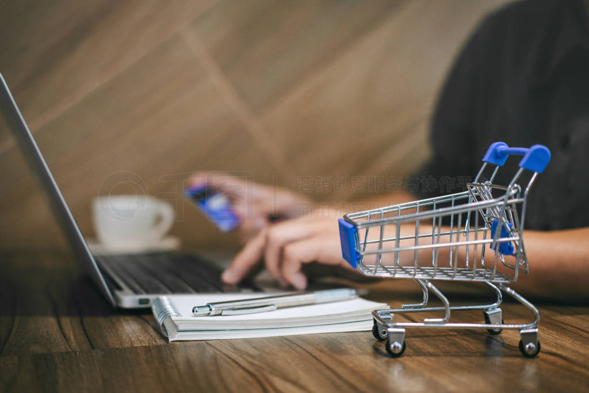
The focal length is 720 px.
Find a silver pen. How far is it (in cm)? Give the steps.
Pixel: (275, 302)
Opposite edges: (192, 312), (366, 292)
Span in the image = √((366 - 192)² + (312 - 292)²) = 175 px
True span ≈ 13.5 cm
Depth = focal length · true span / span in the image = 720 · 13.5 / 175 = 55.5 cm
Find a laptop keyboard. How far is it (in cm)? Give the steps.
Pixel: (167, 273)
Opposite edges: (96, 262), (258, 290)
Span in the image = √((258 - 96)² + (290 - 262)²) = 164 px
True span ≈ 16.1 cm
Depth = focal length · true span / span in the image = 720 · 16.1 / 164 = 70.7 cm
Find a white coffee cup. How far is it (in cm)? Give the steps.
Pixel: (130, 221)
Opposite edges: (94, 220), (173, 221)
Span in the image = √((173 - 94)² + (221 - 220)²) = 79 px
True span ≈ 9.6 cm
Depth = focal length · true span / span in the image = 720 · 9.6 / 79 = 87.5 cm
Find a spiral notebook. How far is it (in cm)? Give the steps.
Pixel: (259, 321)
Opposite edges: (156, 318), (386, 308)
Span in the image = √((386 - 156)² + (318 - 308)²) = 230 px
True span ≈ 17.1 cm
Depth = focal length · true span / span in the image = 720 · 17.1 / 230 = 53.5 cm
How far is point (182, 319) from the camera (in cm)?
51.4
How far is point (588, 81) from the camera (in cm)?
80.8
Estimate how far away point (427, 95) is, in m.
1.010
